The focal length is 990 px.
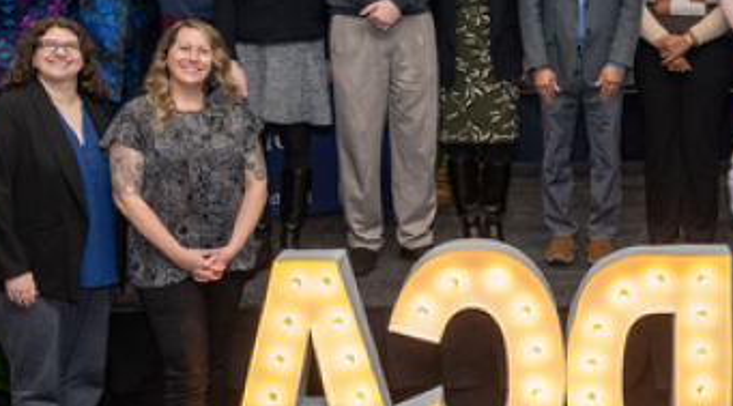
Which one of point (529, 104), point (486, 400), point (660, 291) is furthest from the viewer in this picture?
point (529, 104)

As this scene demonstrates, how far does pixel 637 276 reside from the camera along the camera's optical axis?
2.54 m

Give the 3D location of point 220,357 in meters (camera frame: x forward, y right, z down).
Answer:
(2.82, -0.38, 0.41)

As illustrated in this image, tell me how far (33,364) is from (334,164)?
5.75 feet

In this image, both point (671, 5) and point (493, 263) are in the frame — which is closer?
point (493, 263)

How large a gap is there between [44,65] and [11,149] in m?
0.22

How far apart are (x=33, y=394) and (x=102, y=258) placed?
385 mm

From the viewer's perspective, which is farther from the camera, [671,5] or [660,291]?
[671,5]

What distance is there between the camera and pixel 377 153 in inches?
129

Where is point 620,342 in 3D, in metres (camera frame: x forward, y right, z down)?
(2.58, 0.67, 0.37)

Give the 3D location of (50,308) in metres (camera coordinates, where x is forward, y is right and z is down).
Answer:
(2.74, -0.78, 0.26)

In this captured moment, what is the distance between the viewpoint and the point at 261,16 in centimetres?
320

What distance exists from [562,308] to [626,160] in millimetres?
2743

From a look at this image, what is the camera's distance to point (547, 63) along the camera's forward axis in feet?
10.5

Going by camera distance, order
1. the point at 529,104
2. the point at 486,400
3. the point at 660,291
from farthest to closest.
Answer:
the point at 529,104 → the point at 486,400 → the point at 660,291

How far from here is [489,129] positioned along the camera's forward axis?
328 cm

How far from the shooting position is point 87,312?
284cm

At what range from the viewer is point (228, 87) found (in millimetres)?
2646

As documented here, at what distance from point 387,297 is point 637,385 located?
31.2 inches

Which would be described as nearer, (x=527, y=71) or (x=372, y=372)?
(x=372, y=372)

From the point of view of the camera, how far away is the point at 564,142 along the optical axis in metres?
3.25

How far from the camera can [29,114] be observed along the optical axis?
2.65m

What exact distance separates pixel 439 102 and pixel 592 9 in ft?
1.95
